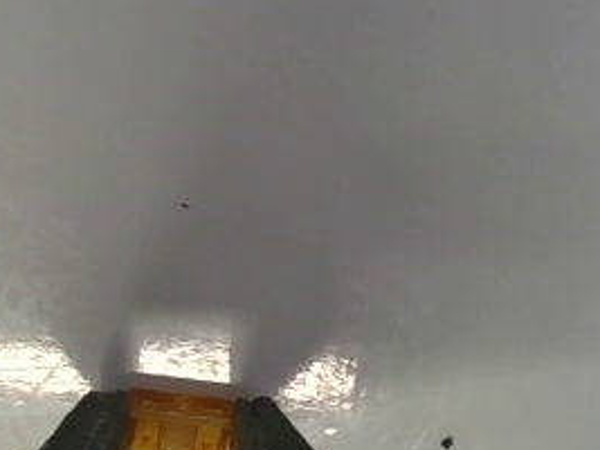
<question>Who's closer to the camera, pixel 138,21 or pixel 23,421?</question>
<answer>pixel 138,21</answer>
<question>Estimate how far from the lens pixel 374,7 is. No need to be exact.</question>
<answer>Approximately 5 inches.</answer>
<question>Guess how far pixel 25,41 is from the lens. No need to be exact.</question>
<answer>I'd say 5 inches.</answer>
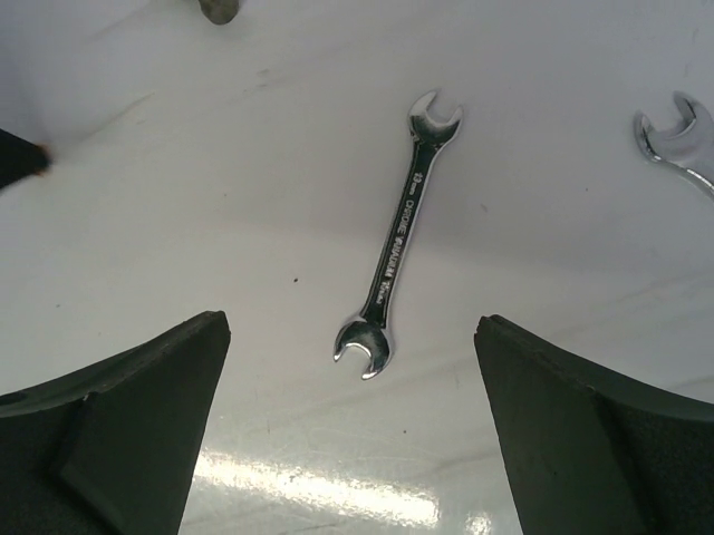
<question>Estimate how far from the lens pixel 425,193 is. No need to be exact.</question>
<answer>Approximately 9 inches.</answer>
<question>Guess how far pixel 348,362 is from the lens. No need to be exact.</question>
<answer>I'd say 10 inches.</answer>
